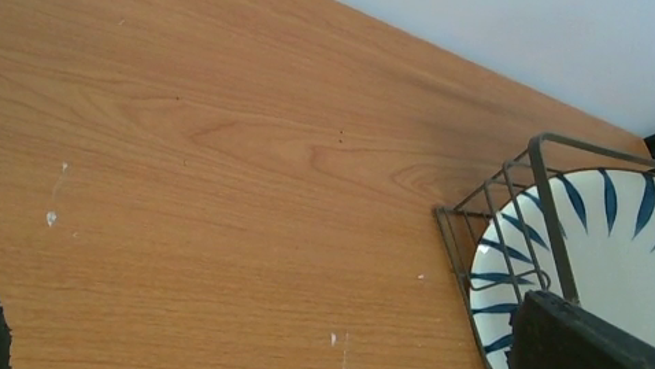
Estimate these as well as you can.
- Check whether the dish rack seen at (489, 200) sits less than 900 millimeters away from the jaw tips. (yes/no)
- Yes.
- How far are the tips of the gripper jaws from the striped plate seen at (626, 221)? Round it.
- 16 inches.
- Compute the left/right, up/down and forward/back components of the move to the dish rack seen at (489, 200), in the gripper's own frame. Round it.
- Right: 8 inches, down: 7 inches and forward: 13 inches.
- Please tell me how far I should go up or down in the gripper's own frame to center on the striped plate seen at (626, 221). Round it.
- Down: 6 inches.
